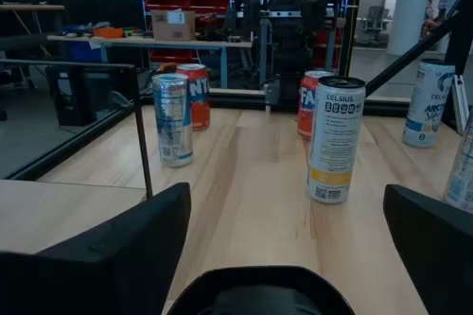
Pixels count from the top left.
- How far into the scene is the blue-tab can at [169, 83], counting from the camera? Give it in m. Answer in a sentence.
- The distance between the lens and the blue-tab can at [169, 83] is 0.438 m.
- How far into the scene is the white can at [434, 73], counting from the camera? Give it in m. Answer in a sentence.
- The distance between the lens and the white can at [434, 73] is 0.521 m.
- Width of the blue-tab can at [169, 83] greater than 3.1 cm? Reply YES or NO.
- YES
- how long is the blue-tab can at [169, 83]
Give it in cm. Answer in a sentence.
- Physically, the blue-tab can at [169, 83] is about 14.1 cm in length.
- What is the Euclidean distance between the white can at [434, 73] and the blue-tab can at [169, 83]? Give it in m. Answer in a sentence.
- The actual distance between the white can at [434, 73] and the blue-tab can at [169, 83] is close to 0.435 m.
